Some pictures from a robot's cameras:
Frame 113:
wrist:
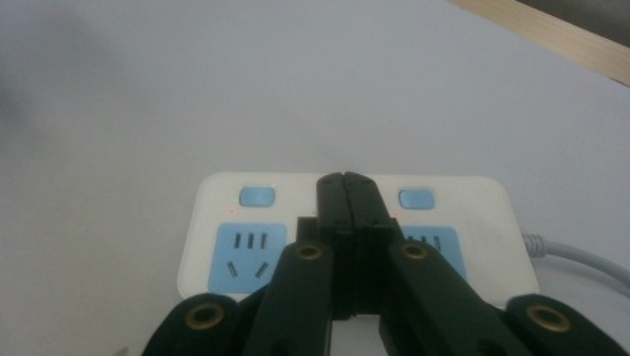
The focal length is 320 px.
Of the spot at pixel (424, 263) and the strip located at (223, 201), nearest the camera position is the spot at pixel (424, 263).
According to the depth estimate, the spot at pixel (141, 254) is 184 millimetres from the camera.
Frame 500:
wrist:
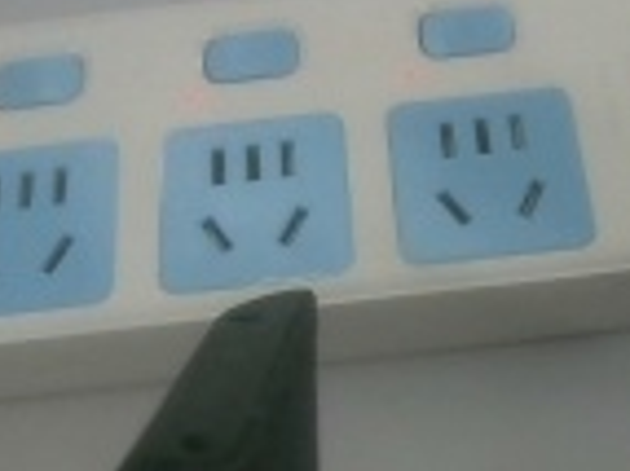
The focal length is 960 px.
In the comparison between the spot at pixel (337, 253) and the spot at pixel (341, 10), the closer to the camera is the spot at pixel (337, 253).
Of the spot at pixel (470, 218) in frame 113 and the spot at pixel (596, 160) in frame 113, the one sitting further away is the spot at pixel (596, 160) in frame 113.
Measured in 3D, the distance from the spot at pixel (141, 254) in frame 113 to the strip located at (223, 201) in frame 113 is 62 millimetres.
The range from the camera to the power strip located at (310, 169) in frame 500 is 177 millimetres.
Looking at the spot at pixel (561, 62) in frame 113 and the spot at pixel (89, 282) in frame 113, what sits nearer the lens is the spot at pixel (89, 282) in frame 113.
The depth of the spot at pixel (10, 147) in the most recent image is 190 millimetres.
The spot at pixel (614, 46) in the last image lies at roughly 181 millimetres from the camera.
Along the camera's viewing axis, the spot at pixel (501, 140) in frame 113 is 232 millimetres out.
